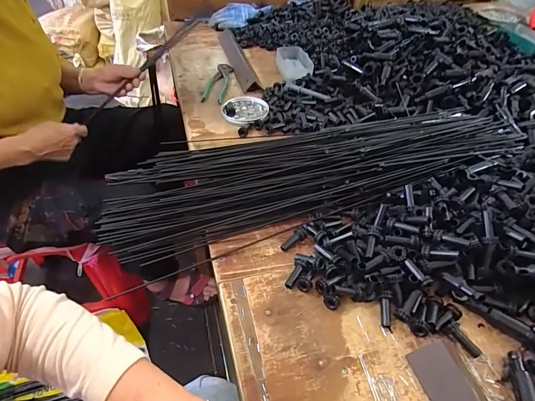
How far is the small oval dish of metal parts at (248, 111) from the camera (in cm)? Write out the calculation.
Edges: (223, 117), (266, 102)
Real span parallel to the image plane ≈ 8.8 cm
Span in pixels = √((266 − 223)² + (117 − 102)²) = 46 px
Focal length ≈ 340 px
Distance = focal length × real span ÷ span in pixels = 340 × 8.8 ÷ 46 = 65.0 cm
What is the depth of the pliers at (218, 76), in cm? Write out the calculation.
Edges: (220, 63), (202, 102)
Real span parallel to the image plane ≈ 9.4 cm
Span in pixels = √((220 − 202)² + (102 − 63)²) = 43 px
Distance = focal length × real span ÷ span in pixels = 340 × 9.4 ÷ 43 = 74.3 cm
